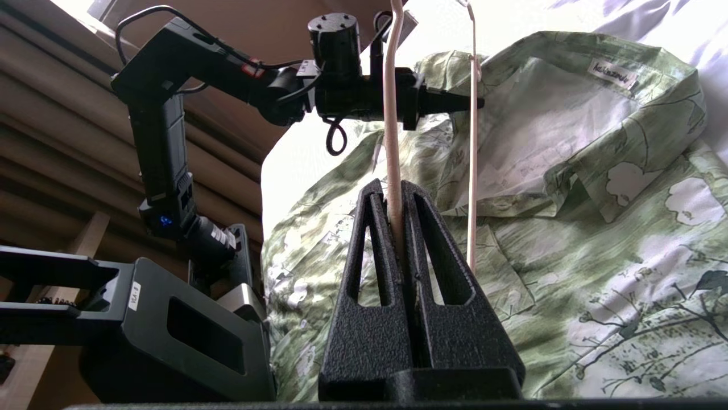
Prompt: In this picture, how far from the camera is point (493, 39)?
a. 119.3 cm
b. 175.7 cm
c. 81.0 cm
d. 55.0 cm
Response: d

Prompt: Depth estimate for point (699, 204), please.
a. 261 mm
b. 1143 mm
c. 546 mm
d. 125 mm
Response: a

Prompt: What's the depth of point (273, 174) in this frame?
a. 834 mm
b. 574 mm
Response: a

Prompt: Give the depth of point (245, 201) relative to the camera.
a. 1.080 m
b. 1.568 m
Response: b

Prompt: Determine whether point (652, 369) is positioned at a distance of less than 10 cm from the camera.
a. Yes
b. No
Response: b

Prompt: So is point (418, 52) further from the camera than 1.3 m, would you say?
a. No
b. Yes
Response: a

